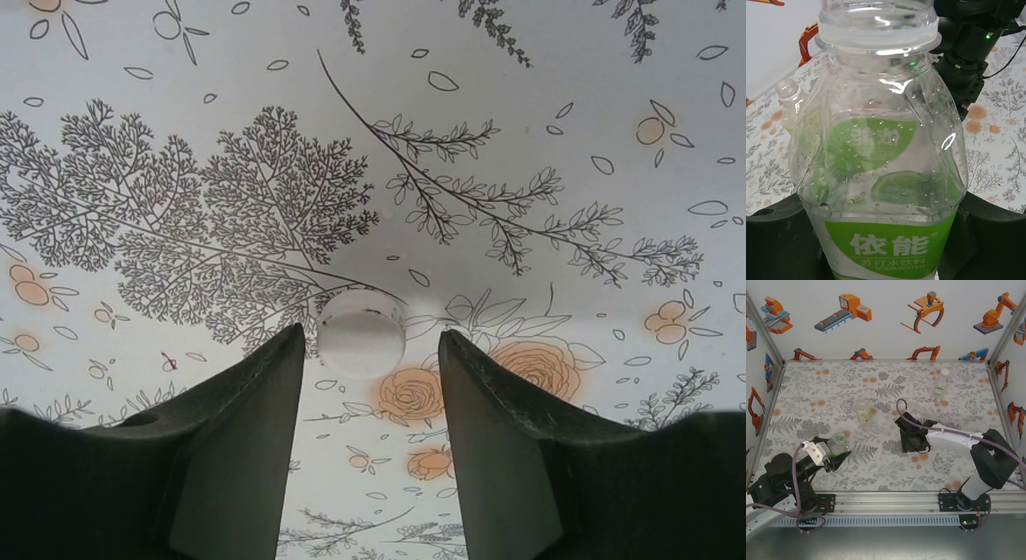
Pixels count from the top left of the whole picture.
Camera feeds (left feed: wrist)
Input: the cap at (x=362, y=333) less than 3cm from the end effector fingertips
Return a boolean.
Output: true
